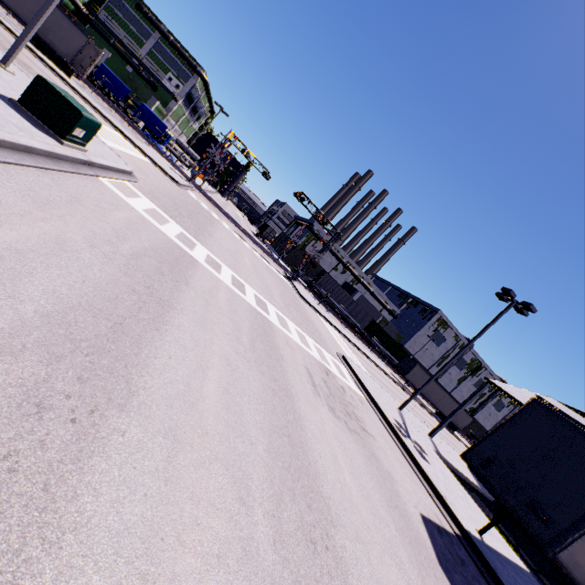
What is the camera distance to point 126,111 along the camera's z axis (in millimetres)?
43562

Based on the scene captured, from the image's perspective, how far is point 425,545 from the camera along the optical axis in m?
6.65

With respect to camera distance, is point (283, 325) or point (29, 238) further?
point (283, 325)

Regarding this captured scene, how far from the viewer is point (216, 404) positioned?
4793 mm

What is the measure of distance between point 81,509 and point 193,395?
2201mm

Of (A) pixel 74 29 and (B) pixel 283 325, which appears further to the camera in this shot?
(A) pixel 74 29

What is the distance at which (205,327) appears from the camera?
6.80 metres

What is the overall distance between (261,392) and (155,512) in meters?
3.71

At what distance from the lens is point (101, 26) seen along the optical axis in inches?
1874

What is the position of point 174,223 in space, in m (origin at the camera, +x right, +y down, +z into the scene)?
(-5.19, -3.02, 12.81)

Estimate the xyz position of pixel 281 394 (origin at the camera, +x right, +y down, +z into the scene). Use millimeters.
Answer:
(-257, 2494, 7156)

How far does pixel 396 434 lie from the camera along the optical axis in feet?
41.7

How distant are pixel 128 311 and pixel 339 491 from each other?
202 inches

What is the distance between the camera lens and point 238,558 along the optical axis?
3006 mm

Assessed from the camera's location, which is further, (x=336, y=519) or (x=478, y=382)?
(x=478, y=382)

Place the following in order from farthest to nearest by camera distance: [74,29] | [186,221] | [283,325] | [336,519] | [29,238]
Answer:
[74,29], [186,221], [283,325], [336,519], [29,238]

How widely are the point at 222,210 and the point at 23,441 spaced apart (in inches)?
1530

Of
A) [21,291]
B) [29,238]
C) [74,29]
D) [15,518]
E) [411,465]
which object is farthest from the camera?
[74,29]

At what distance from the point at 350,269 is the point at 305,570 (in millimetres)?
63155

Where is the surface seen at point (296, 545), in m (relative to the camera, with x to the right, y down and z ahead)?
(0.05, 3.24, 3.75)

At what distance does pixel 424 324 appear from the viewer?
62781 mm

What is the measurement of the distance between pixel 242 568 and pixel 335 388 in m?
9.03

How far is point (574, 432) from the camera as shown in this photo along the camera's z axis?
7.36 meters
